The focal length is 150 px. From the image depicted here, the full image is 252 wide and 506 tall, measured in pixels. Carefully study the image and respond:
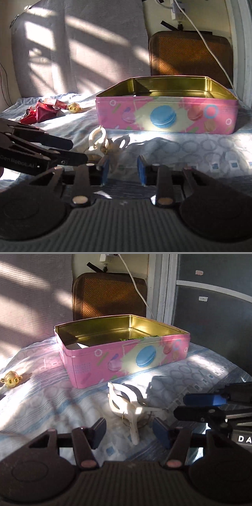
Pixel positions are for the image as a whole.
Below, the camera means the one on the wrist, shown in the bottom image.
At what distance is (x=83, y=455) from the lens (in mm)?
63

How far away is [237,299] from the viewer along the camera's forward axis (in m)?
0.332

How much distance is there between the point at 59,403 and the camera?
0.663 feet

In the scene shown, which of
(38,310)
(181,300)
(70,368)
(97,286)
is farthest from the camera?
(181,300)

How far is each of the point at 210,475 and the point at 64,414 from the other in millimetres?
187

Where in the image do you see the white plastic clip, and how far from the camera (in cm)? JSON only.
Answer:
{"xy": [128, 407], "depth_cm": 16.7}

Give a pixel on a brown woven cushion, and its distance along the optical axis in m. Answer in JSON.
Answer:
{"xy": [108, 295], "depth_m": 0.491}

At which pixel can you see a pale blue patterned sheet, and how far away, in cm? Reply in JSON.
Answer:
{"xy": [54, 401], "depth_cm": 20.6}

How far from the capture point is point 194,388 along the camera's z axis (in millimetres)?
249

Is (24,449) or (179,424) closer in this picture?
(24,449)

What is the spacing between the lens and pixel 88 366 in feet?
0.747

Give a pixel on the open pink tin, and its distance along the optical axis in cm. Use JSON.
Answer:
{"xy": [128, 362], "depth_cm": 26.6}

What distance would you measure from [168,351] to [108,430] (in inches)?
8.58

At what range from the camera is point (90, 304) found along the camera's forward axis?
47.4 cm

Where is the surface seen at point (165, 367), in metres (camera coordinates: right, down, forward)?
(0.088, -0.028, 0.312)

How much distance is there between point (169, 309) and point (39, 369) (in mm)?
567

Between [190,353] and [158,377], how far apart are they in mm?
186

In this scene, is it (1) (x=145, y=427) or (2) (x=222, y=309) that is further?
(2) (x=222, y=309)

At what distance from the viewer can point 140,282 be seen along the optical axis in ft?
1.800

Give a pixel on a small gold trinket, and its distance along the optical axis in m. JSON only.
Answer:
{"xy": [11, 380], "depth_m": 0.225}

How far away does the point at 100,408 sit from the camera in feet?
0.651

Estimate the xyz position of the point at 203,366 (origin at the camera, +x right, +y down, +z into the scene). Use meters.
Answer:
(0.188, -0.036, 0.318)

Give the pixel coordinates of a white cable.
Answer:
(137,291)
